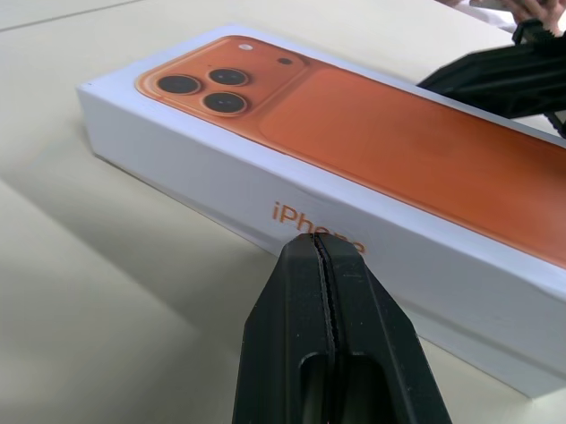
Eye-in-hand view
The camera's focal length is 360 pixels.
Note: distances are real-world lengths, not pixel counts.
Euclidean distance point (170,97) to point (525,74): 14 cm
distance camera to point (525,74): 15 cm
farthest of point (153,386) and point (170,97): Point (170,97)
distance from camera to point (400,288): 10 cm
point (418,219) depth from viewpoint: 9 cm
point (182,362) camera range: 9 cm
